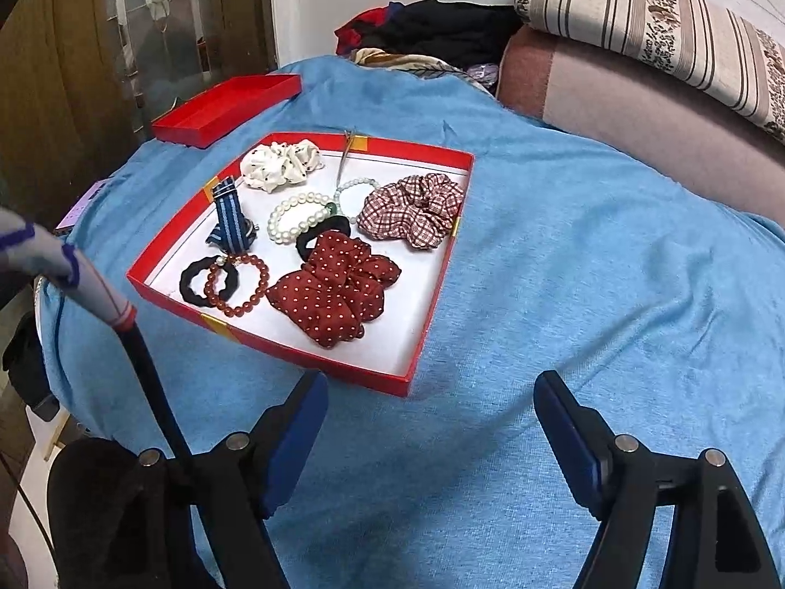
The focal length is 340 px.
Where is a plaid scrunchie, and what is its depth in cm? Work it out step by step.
Location: (415, 205)
Edges: (368, 196), (456, 218)
Apparent size = √((456 - 368)² + (218 - 196)²) = 91 px
Physical size ≈ 7.6 cm
Distance = focal length × physical size / apparent size = 340 × 7.6 / 91 = 28.4 cm
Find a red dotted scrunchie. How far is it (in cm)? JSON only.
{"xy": [333, 284], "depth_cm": 21.6}
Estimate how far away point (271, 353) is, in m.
0.199
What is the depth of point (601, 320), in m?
0.247
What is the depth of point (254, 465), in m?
0.063
